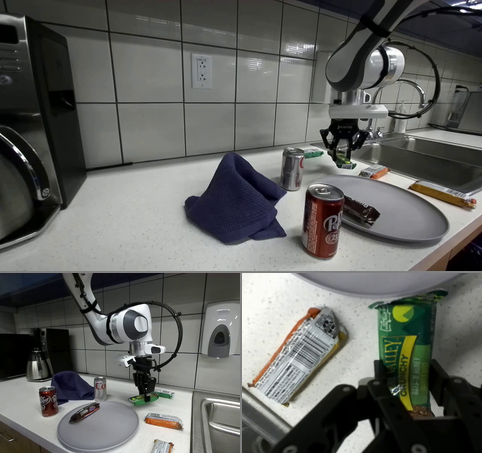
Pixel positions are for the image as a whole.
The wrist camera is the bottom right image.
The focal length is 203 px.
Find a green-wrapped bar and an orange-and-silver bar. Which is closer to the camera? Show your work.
Green-wrapped bar: pixel (402, 325), depth ~ 14.0 cm
Orange-and-silver bar: pixel (297, 356), depth ~ 18.8 cm
Depths: 14.0 < 18.8
Answer: green-wrapped bar
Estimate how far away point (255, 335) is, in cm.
21.2
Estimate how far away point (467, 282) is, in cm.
17.9
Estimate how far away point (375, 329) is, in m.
0.20
